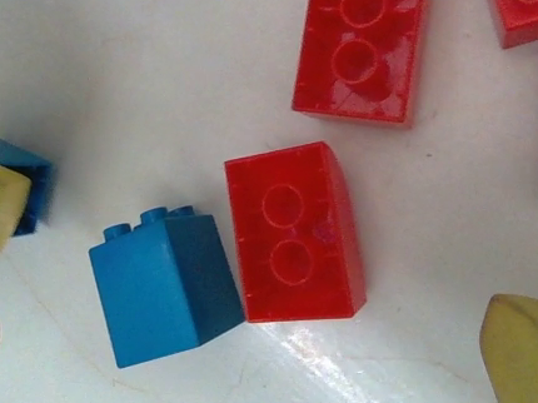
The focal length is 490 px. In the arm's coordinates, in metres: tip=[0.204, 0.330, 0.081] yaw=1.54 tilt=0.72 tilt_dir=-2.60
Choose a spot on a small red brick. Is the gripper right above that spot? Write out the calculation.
Small red brick: at (292, 230)
Where the gripper would land: (312, 282)
Offset right in the image: about -0.006 m
Offset up in the image: about 0.014 m
Image right, in the arm's axes = (cos(yaw), sin(yaw)) = (cos(1.54), sin(1.54)) = (0.031, 1.000)
Image up, in the arm's axes = (-sin(yaw), cos(yaw)) = (-1.000, 0.031)
Move = offset right * image right + offset up * image up = -0.006 * (0.031, 1.000) + 0.014 * (-1.000, 0.031) = (-0.014, -0.006) m
Goal = tip + move = (0.204, 0.330) + (-0.014, -0.006) = (0.190, 0.324) m
Distance to move = sqrt((-0.014)^2 + (-0.006)^2) = 0.015 m
Lined up (within 0.02 m)? 0.015 < 0.02, so yes
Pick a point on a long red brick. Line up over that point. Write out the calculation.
Long red brick: at (367, 4)
Where the gripper would land: (312, 282)
Offset right in the image: about 0.017 m
Offset up in the image: about 0.078 m
Image right, in the arm's axes = (cos(yaw), sin(yaw)) = (cos(1.54), sin(1.54)) = (0.031, 1.000)
Image up, in the arm's axes = (-sin(yaw), cos(yaw)) = (-1.000, 0.031)
Move = offset right * image right + offset up * image up = 0.017 * (0.031, 1.000) + 0.078 * (-1.000, 0.031) = (-0.077, 0.019) m
Goal = tip + move = (0.204, 0.330) + (-0.077, 0.019) = (0.127, 0.349) m
Distance to move = sqrt((-0.077)^2 + 0.019^2) = 0.079 m
Lined up to begin with (within 0.02 m)? 0.079 >= 0.02, so no
